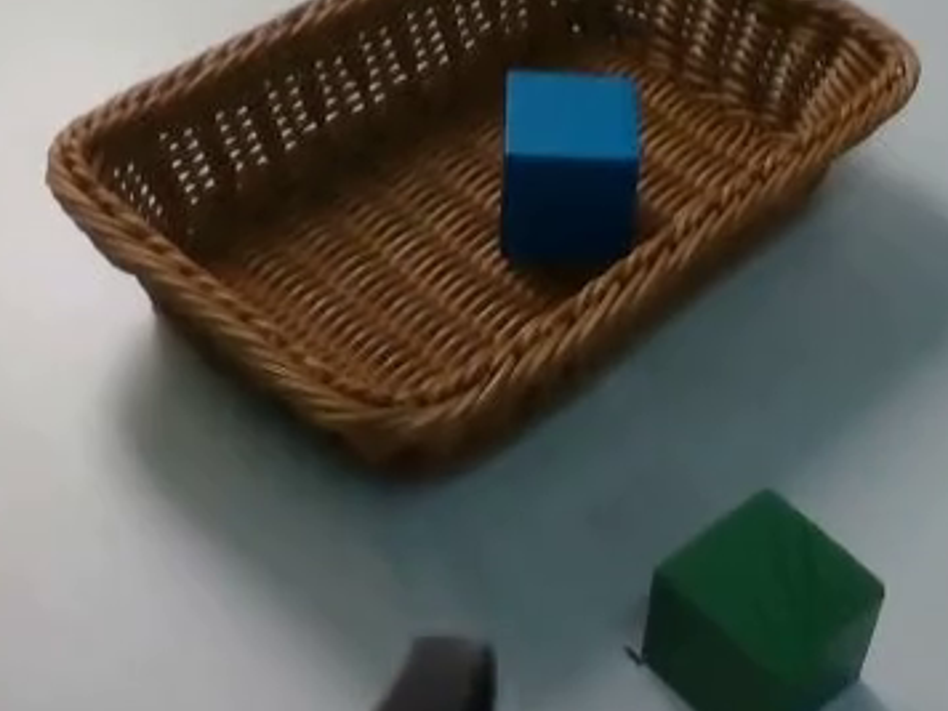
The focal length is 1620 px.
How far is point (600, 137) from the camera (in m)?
0.59
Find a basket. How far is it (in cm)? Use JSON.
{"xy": [291, 187], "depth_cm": 64.1}
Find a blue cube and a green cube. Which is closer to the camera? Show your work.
Blue cube: pixel (571, 126), depth ≈ 59.2 cm
Green cube: pixel (760, 621), depth ≈ 46.3 cm
Compare the depths: 46.3 < 59.2
Closer: green cube
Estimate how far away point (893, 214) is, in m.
0.67
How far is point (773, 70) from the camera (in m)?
0.68
